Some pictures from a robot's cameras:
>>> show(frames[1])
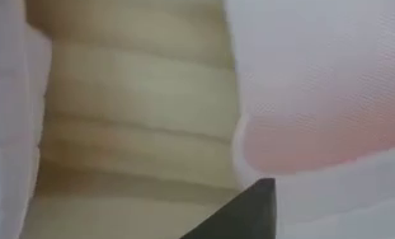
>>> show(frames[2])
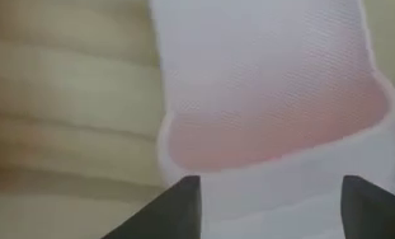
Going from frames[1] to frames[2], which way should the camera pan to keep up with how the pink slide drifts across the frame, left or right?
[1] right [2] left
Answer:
2
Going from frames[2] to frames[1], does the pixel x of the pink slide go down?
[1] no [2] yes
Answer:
1
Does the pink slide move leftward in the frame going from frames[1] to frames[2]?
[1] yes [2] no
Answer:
1
